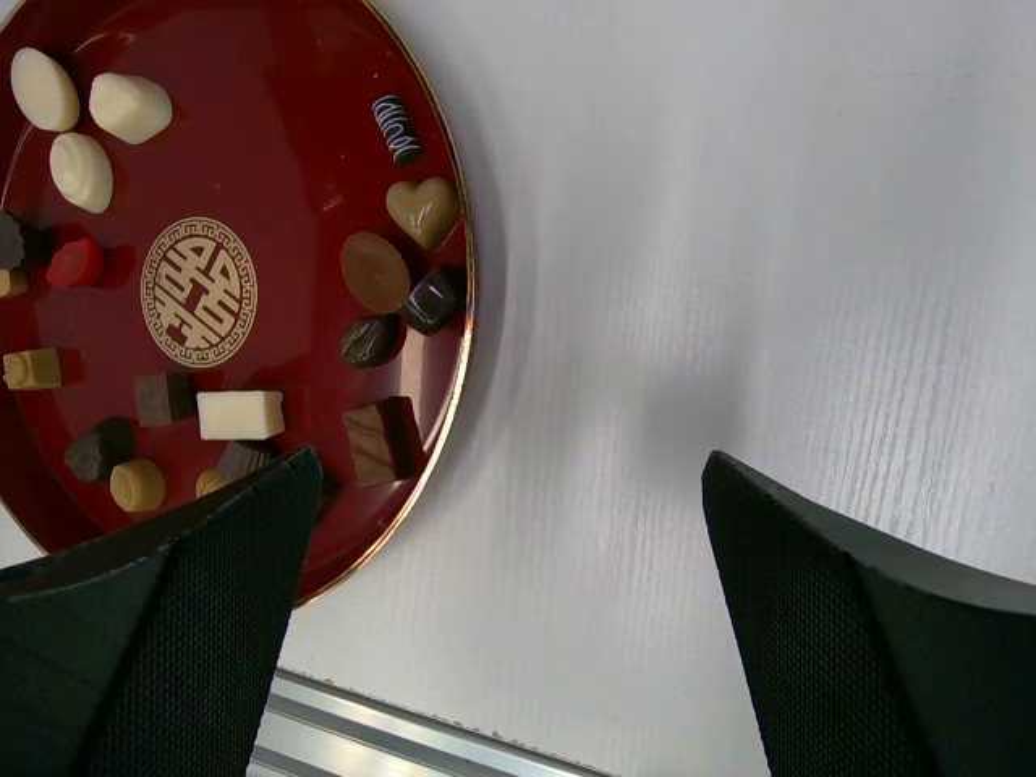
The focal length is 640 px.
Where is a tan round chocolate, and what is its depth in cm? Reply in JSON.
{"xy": [376, 271], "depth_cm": 24.7}
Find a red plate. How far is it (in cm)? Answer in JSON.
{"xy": [275, 154], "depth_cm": 27.7}
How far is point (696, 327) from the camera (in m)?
0.230
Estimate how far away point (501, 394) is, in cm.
25.6
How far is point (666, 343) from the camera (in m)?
0.234
